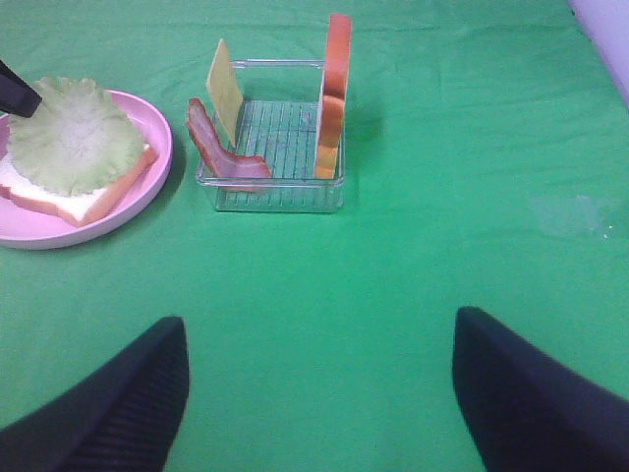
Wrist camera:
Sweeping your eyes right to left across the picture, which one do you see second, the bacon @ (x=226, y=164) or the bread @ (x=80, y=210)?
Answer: the bread
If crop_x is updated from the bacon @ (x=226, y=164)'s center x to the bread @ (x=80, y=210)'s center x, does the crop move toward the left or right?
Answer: left
